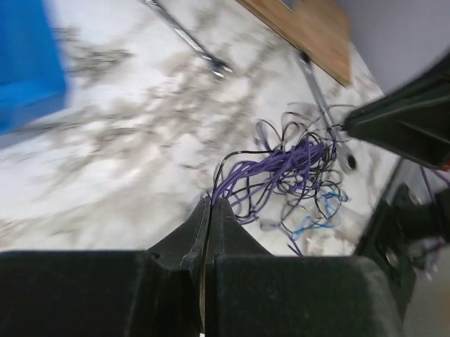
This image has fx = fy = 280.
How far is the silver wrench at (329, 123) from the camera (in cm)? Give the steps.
Real span ≈ 22.1 cm
Endpoints: (298, 54), (351, 171)
Apparent span = √((351 - 298)² + (171 - 54)²) = 128 px
Depth = focal length · real span / apparent span = 280 · 22.1 / 128 = 48.3 cm
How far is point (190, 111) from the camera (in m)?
0.318
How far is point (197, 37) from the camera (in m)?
0.361
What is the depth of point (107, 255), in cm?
3.4
